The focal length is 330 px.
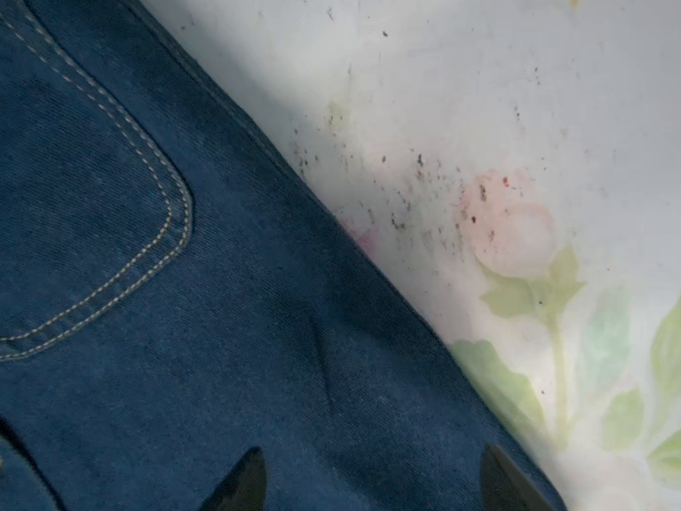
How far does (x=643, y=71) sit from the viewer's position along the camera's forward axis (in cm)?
12.0

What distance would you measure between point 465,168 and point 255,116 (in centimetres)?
8.7

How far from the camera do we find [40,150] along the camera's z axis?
0.450 ft

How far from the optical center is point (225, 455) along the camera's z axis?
0.495 feet

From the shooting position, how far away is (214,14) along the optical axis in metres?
0.14

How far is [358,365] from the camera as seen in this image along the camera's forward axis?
0.455ft

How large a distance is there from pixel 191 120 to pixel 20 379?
130 mm

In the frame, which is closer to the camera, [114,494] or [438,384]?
[438,384]

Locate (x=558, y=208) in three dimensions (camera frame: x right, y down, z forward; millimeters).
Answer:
(87, -17, 127)

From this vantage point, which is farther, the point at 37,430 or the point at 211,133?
the point at 37,430

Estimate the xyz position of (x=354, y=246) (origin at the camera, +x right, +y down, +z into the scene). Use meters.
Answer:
(0.006, -0.003, 0.138)

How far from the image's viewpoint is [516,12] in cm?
12.6

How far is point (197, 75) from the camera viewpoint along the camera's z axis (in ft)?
0.46

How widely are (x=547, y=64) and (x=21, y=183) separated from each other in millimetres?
205

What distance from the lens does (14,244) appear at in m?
0.14

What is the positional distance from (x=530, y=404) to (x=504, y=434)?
1.6 centimetres

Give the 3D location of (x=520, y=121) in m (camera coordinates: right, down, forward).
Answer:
(0.071, -0.049, 0.127)

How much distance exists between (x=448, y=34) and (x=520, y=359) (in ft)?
0.41

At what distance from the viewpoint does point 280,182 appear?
0.14 m

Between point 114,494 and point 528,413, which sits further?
point 114,494

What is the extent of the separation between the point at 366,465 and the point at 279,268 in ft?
0.29
